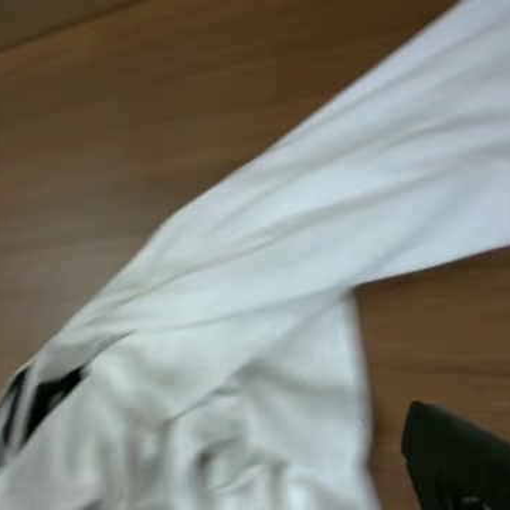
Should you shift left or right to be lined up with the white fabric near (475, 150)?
right
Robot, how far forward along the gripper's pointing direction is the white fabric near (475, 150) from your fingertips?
about 7.8 in
